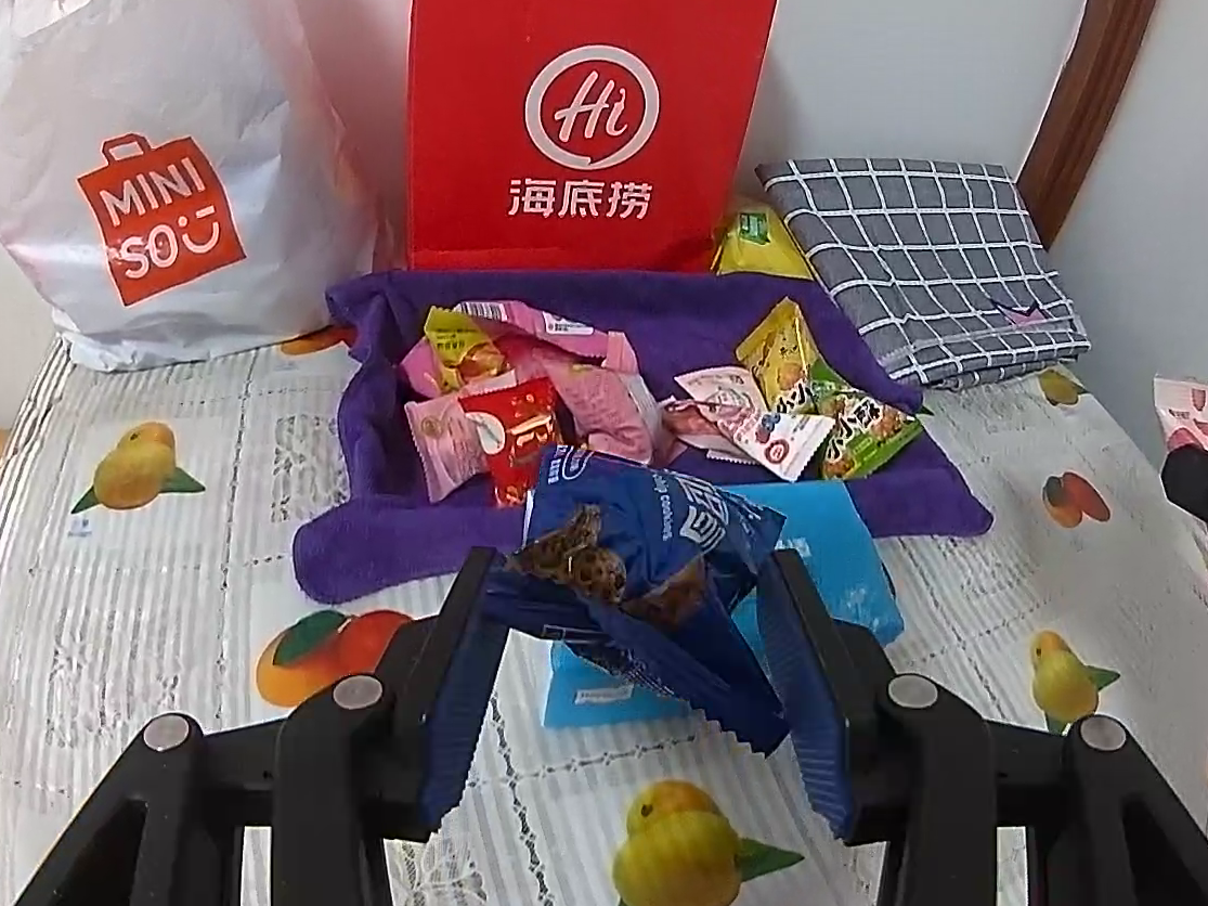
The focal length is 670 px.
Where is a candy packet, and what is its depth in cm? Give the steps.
Pixel: (514, 423)
Opposite edges: (484, 453), (558, 426)
Size in pixels = √((558 − 484)² + (453 − 426)²) = 79 px
Physical size ≈ 3.9 cm
Distance from the camera = focal length × physical size / size in pixels = 670 × 3.9 / 79 = 33.1 cm
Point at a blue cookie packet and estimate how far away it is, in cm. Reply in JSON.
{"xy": [634, 565], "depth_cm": 11.3}
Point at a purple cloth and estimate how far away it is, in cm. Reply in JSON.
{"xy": [387, 535], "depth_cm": 27.8}
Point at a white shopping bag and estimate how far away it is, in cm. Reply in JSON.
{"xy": [165, 169], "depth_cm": 28.4}
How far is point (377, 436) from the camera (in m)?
0.315
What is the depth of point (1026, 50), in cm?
55.5
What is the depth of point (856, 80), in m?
0.539
